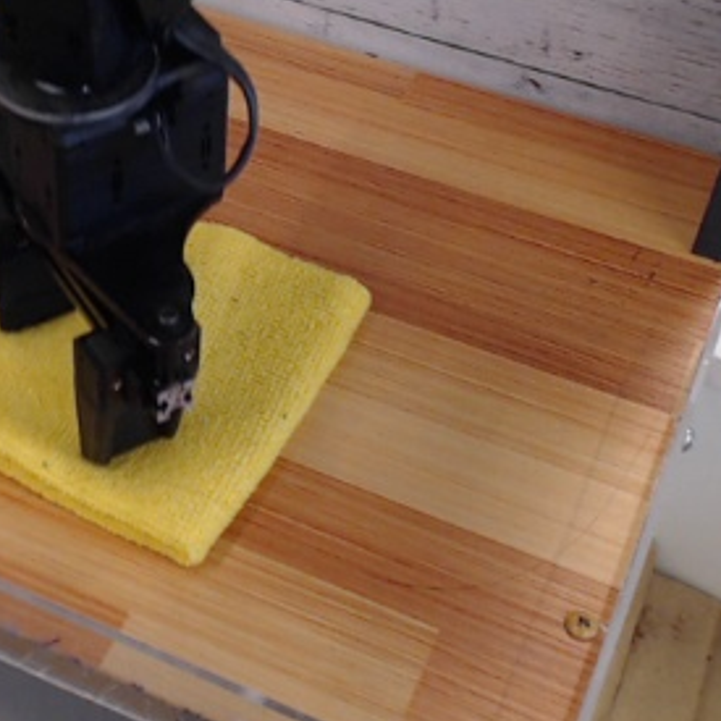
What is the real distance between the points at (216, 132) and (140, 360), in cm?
5.7
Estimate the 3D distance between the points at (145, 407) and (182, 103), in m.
0.084
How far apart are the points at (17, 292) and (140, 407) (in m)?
0.058
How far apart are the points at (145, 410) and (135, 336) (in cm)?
3.9
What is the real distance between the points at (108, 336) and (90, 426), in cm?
3.3
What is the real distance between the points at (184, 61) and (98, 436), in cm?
9.9
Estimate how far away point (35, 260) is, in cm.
43.9
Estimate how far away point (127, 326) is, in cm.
37.7
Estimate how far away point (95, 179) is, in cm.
37.1
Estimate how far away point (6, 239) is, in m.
0.428
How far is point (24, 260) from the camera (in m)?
0.437
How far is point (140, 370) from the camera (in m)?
0.379
